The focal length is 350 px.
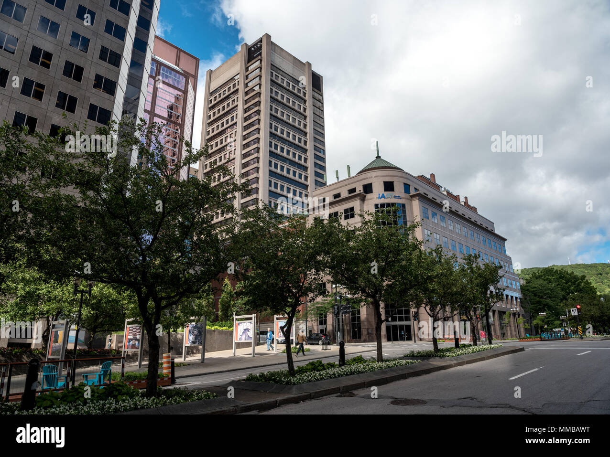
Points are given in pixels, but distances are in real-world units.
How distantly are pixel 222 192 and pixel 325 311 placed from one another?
151 feet

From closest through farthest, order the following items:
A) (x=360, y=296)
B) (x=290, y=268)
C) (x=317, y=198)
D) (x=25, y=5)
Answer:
(x=290, y=268) < (x=360, y=296) < (x=25, y=5) < (x=317, y=198)

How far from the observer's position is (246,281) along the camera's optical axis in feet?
43.1

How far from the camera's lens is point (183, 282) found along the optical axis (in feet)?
33.5

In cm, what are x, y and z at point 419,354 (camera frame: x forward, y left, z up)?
(2063, -662, -733)

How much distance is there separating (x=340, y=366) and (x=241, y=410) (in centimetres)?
680

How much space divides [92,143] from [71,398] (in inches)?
265

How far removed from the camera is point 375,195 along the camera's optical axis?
65.0 meters

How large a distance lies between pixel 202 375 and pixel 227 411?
11613mm

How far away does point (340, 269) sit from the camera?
1665cm

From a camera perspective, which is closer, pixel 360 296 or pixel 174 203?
pixel 174 203

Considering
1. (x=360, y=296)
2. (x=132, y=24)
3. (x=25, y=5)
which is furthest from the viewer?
(x=132, y=24)

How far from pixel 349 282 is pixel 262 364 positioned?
33.5 ft

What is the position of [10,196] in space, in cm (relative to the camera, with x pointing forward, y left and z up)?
(956, 796, 85)

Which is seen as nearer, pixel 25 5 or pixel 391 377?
pixel 391 377

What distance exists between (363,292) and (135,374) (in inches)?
454

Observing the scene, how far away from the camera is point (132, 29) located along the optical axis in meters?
44.5

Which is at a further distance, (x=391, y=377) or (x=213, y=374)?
(x=213, y=374)

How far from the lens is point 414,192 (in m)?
66.7

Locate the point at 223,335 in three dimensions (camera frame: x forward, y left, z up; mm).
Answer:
(38517, 8850, -11639)

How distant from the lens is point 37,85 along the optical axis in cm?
3471

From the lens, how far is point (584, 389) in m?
10.1

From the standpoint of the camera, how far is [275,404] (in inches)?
394
